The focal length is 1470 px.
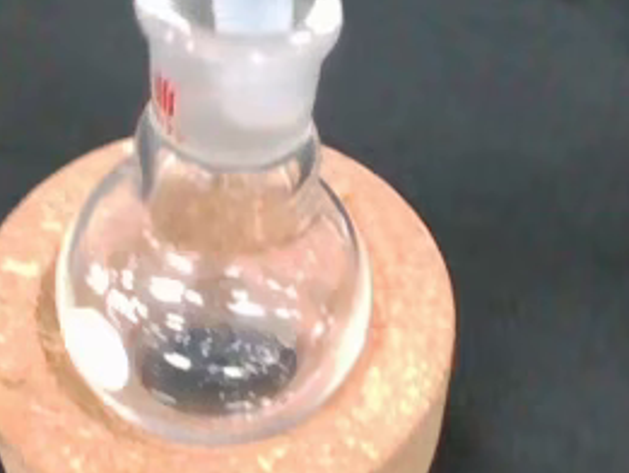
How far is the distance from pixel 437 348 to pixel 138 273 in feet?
0.162

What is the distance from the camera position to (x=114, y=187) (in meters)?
0.225

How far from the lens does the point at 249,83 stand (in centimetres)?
19.1

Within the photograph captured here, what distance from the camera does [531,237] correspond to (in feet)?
0.939

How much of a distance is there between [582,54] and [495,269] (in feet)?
0.199

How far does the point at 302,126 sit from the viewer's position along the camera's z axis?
0.205 m

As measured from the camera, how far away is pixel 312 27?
190 mm

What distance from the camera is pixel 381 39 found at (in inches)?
12.46

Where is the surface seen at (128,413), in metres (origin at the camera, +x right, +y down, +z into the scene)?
(-0.028, 0.027, 0.223)

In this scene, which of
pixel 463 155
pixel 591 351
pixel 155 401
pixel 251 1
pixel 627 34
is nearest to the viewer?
pixel 251 1

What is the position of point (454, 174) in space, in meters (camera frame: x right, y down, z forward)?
(0.028, -0.012, 0.295)

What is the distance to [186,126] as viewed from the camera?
19.9 centimetres

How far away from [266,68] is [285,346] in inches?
1.98

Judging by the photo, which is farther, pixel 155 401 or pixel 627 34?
pixel 627 34

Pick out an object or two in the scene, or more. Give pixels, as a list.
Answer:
- small clear round-bottom flask (215, 281)
- cork ring (206, 462)

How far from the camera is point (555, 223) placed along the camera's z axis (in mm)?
289

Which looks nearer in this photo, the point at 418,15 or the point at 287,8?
the point at 287,8

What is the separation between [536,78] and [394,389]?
106 millimetres
